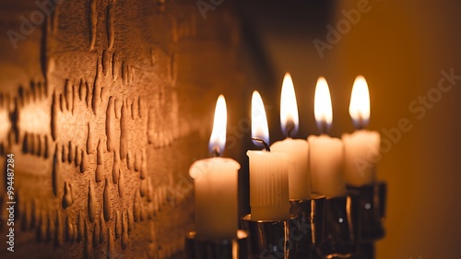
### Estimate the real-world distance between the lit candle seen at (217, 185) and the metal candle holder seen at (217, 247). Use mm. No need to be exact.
16

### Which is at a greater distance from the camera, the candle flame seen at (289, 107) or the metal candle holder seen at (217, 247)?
candle flame

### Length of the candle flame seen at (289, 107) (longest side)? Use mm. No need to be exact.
20

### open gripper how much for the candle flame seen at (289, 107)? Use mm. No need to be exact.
5

